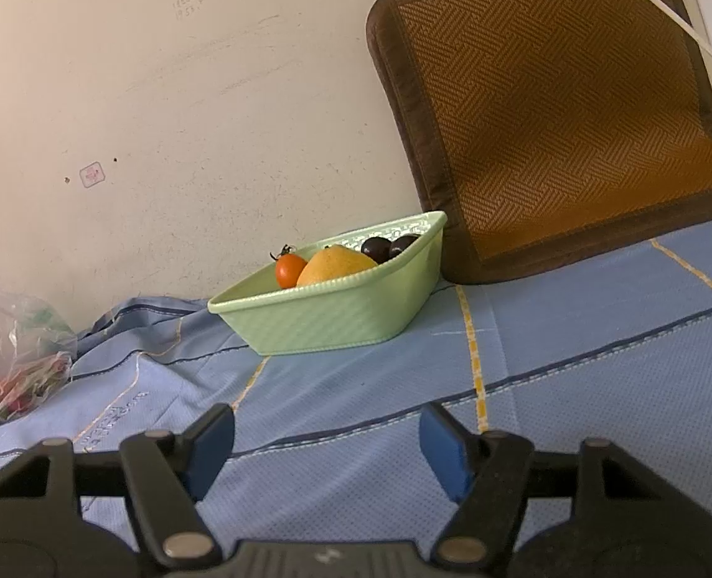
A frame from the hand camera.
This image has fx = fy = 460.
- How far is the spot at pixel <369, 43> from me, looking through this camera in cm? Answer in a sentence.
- The camera is 39.5 cm from the spot at pixel <369, 43>.
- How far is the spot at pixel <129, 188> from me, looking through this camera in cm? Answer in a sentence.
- The camera is 48.0 cm from the spot at pixel <129, 188>.
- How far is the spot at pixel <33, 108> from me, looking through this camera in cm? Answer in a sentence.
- The camera is 44.2 cm from the spot at pixel <33, 108>.
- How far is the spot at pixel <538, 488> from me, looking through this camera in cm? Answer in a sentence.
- The camera is 8.2 cm from the spot at pixel <538, 488>.
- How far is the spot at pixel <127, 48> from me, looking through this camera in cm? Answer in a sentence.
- The camera is 41.9 cm from the spot at pixel <127, 48>.
